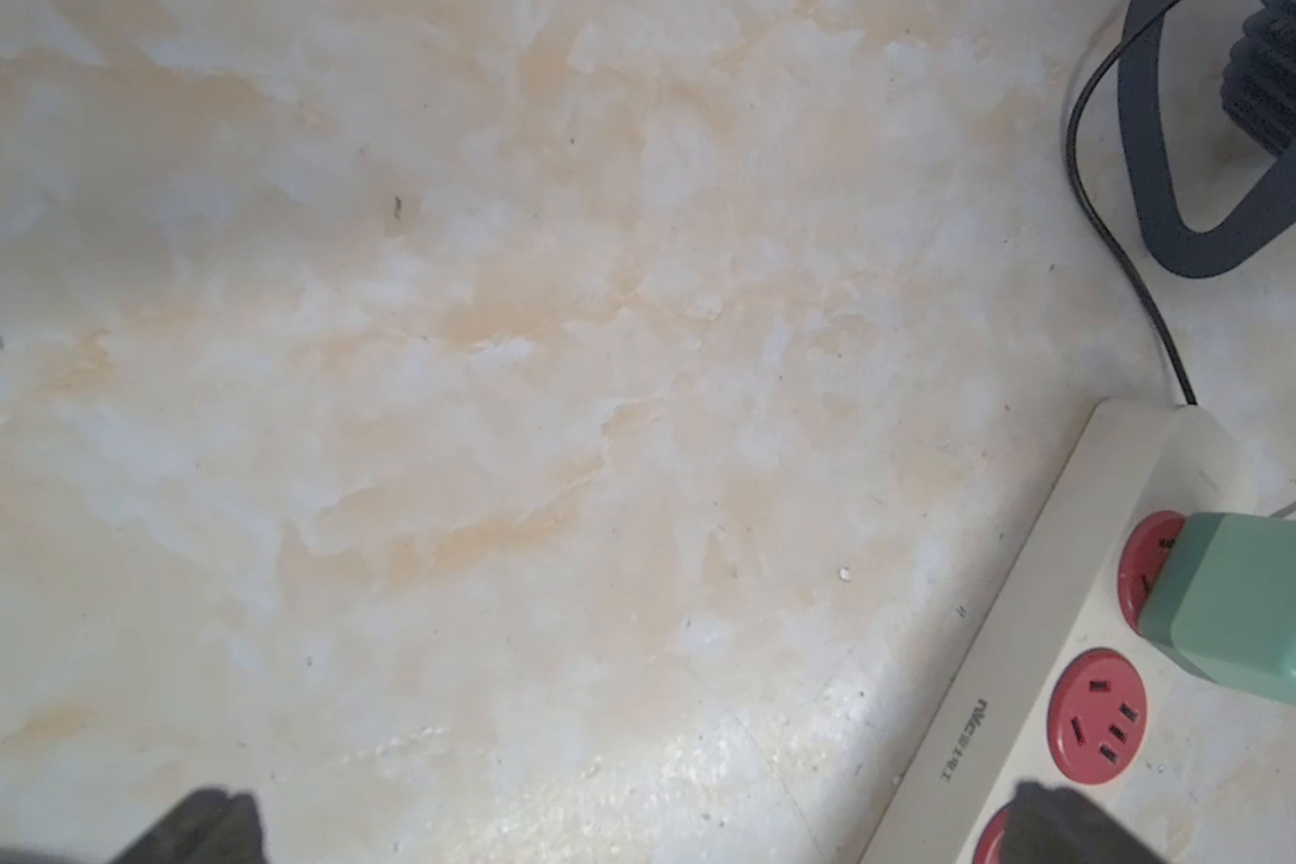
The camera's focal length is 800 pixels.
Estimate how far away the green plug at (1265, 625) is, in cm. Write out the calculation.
Physical span ≈ 4.4 cm
Edges: (1247, 692), (1294, 520)
Span in pixels = √((1294 − 1247)² + (692 − 520)²) = 178 px
Distance from the camera = focal length × physical span / span in pixels = 800 × 4.4 / 178 = 19.8 cm
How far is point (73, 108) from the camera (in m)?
0.171
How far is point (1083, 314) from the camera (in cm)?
26.1
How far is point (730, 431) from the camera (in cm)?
22.1
